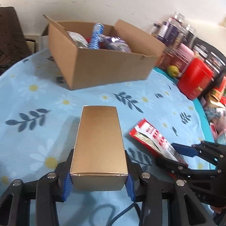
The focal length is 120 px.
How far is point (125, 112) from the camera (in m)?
0.21
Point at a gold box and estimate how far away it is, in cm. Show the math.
Position in the image: (99, 143)
Opposite edges: (74, 148), (124, 148)
Span in pixels = 124 − 74 = 50 px
Physical span ≈ 4.3 cm
Depth = focal length × physical span ÷ span in pixels = 120 × 4.3 ÷ 50 = 10.3 cm
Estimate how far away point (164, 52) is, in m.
0.35
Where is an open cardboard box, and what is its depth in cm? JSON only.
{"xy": [106, 65], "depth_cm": 19.7}
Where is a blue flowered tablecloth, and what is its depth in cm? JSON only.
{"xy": [20, 110], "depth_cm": 15.7}
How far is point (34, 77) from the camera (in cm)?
19.8
